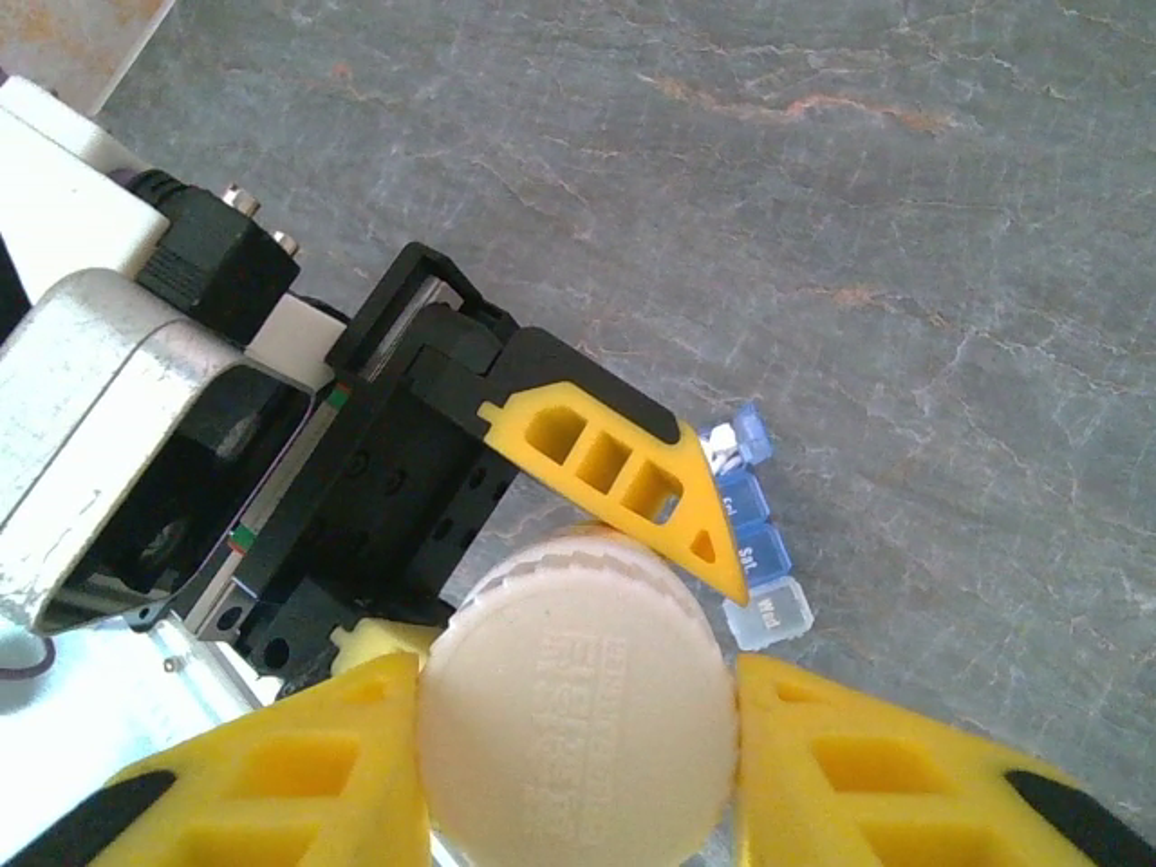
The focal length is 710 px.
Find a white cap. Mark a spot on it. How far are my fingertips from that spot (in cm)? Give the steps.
Where the fingertips would meet: at (588, 693), depth ~ 9.3 cm
White cap: at (578, 696), depth ~ 7.9 cm
Forward = object depth - fingertip depth = 7.9 - 9.3 = -1.4 cm
Right of the fingertips ~ -0.1 cm
Down from the fingertips ~ -0.5 cm
Distance = sqrt(forward**2 + right**2 + down**2) = sqrt((-1.4)**2 + (-0.1)**2 + (-0.5)**2) = 1.5 cm
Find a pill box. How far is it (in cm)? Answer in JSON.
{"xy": [755, 542], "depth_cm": 36.1}
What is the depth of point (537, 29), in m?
0.449
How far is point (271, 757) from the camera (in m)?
0.069
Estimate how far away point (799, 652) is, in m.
0.371
